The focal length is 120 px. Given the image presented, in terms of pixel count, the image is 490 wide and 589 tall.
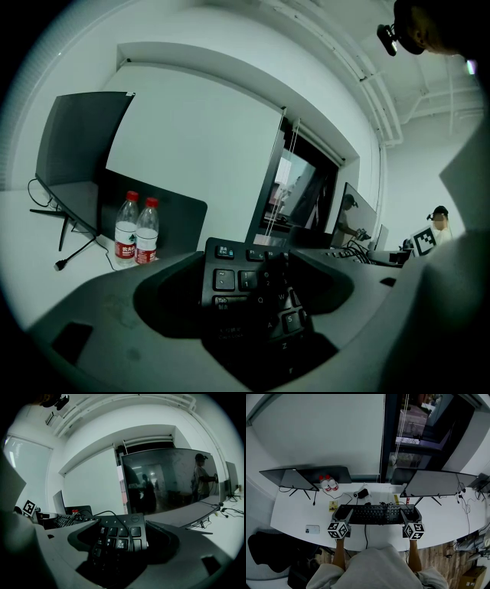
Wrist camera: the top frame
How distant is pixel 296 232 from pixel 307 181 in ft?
2.510

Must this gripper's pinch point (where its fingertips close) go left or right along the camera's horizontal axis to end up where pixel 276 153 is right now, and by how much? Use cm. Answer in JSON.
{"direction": "right", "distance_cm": 19.9}

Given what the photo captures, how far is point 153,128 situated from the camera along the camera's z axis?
429 millimetres

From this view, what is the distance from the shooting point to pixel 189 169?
508 millimetres

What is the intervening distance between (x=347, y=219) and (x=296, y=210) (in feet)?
2.442

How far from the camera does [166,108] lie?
0.437 m

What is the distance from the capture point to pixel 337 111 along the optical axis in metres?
0.668

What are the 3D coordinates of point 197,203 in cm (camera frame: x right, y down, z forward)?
(-15.3, 2.4, 34.1)

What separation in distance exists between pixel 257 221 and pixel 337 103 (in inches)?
47.15

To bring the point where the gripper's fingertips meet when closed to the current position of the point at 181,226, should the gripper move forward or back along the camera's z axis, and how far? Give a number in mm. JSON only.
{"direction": "forward", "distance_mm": 218}

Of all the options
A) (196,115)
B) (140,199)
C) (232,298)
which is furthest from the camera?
(196,115)

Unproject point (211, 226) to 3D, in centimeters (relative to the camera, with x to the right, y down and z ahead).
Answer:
(-17.6, 16.0, 56.1)

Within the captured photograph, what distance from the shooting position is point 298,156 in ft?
3.100

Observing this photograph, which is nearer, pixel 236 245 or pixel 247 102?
pixel 236 245

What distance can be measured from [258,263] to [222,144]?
0.572 m

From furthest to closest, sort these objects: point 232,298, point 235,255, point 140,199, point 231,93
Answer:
point 231,93 → point 140,199 → point 235,255 → point 232,298

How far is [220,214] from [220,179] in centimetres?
17.8

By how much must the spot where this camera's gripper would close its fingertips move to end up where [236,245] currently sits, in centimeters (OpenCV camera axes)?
(-1.7, -0.7, -0.8)

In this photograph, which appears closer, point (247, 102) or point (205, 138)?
point (205, 138)

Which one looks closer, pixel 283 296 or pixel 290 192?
pixel 283 296

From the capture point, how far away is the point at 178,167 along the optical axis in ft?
1.608

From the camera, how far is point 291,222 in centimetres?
106.6

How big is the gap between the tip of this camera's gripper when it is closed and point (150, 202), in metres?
0.289

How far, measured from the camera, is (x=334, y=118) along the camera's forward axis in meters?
0.646

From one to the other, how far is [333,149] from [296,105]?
579mm

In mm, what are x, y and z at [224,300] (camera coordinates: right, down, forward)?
(-16, 76, 66)

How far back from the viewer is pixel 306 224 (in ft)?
3.717
